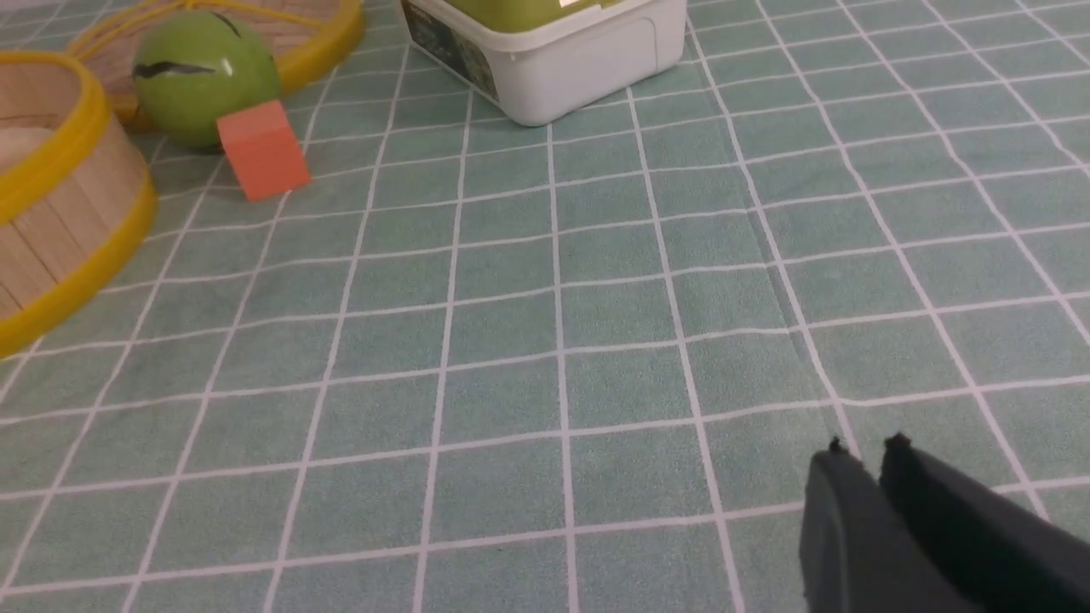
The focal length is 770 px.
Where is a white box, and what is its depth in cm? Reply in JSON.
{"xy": [553, 59], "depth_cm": 41.6}
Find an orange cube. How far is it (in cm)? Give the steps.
Pixel: (261, 148)
Opposite edges: (245, 109), (281, 193)
Size in pixels = √((281 - 245)² + (193 - 109)²) = 91 px
Actual size ≈ 4.9 cm
Depth = focal length · actual size / size in pixels = 770 · 4.9 / 91 = 41.5 cm
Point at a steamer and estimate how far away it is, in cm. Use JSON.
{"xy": [60, 221], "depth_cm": 36.3}
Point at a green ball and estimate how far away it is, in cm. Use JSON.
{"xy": [203, 76], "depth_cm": 42.6}
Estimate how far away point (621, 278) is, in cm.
33.9
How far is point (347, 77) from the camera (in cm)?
52.4
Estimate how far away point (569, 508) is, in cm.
25.7
